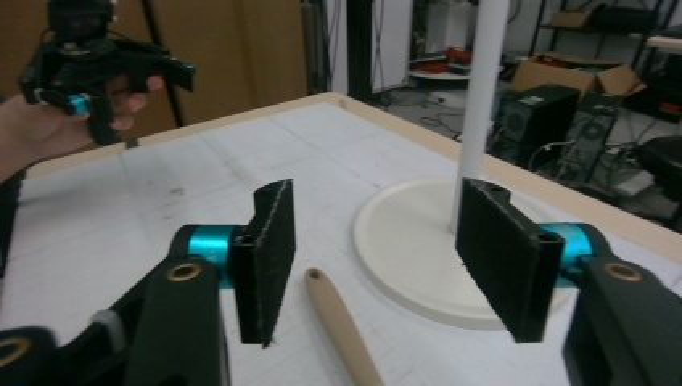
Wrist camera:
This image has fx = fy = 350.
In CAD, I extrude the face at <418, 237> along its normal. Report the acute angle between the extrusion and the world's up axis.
1°
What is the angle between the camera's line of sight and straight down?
58°
